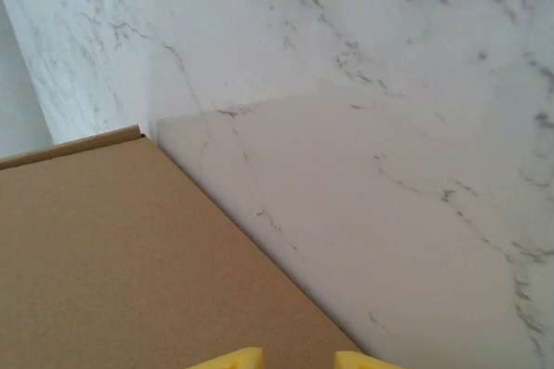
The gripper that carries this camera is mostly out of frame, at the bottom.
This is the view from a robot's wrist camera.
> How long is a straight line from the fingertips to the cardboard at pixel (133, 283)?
Estimated at 6.6 cm.
